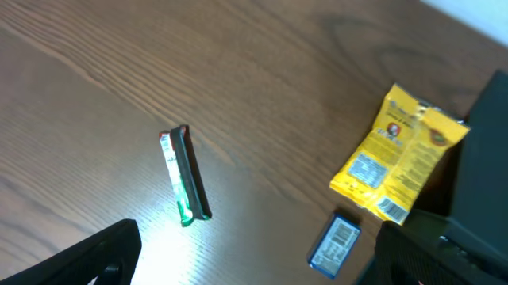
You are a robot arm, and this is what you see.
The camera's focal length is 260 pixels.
Left or right of the claw is the yellow packet seen at x=382, y=177?
Answer: Right.
How far forward of the tool tip is the yellow packet seen at x=382, y=177, along the tool axis? (in centimetres) Round it. Write numbers in words.
Answer: Twenty-one centimetres.
